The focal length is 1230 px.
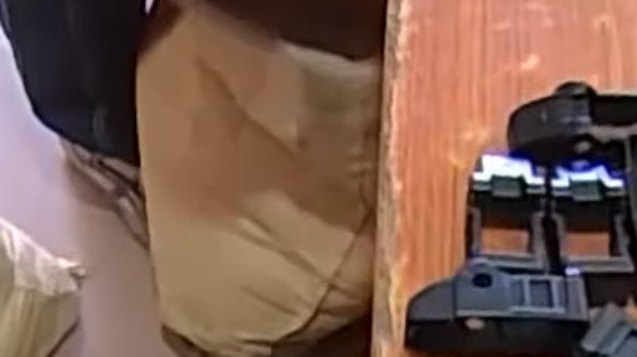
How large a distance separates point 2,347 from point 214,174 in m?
0.226

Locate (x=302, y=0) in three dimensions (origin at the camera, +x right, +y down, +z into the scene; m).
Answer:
(-0.010, -0.114, 0.787)

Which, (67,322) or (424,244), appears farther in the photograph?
(67,322)

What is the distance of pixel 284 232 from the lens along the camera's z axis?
905 mm

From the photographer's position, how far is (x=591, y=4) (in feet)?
1.424

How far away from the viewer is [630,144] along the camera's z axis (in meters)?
0.377

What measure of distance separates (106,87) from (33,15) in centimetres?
8.0

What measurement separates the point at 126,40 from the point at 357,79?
0.799 feet

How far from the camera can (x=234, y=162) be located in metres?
0.902

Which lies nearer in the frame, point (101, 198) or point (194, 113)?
point (194, 113)

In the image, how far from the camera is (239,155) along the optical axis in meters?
0.896

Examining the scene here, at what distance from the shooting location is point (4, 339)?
972mm

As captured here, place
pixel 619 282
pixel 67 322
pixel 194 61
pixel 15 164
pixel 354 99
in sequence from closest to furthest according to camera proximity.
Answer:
pixel 619 282
pixel 354 99
pixel 194 61
pixel 67 322
pixel 15 164

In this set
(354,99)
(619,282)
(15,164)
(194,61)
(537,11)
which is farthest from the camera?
(15,164)

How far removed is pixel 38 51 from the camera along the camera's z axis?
0.974 metres

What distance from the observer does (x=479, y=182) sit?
1.215 feet

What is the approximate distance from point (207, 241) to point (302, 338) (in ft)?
0.347

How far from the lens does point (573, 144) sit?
385 mm

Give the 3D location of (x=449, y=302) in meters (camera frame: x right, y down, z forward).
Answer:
(0.036, 0.034, 0.341)

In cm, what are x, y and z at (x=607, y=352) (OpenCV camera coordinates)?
(7.8, 4.7, 33.2)

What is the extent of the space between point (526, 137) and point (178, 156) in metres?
0.578
